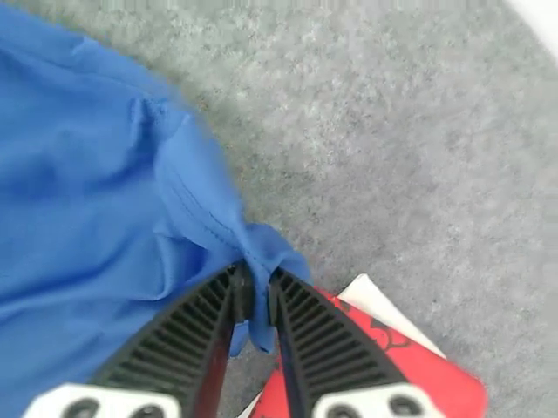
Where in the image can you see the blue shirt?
97,192

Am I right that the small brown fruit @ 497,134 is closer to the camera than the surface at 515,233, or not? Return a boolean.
not visible

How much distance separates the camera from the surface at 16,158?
17.7 cm

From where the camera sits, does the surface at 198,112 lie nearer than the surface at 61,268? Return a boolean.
false

